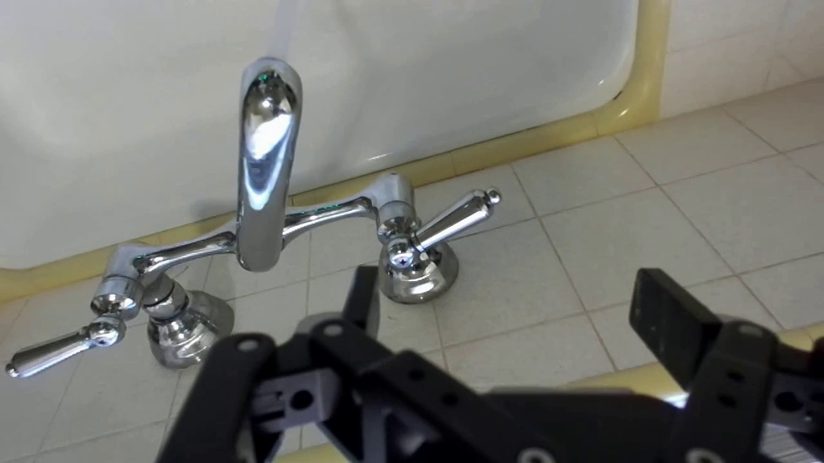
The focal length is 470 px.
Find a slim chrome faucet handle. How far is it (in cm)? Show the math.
Position in the image: (270, 89)
Edge pixels: (238, 163), (292, 166)
Size in the image = √((292 - 238)² + (166 - 163)²) = 54 px
True size ≈ 2.7 cm
Distance from the camera = focal length × true size / size in the image = 470 × 2.7 / 54 = 23.5 cm
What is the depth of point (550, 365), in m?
0.321
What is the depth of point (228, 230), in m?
0.338
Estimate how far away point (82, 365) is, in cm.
42.9
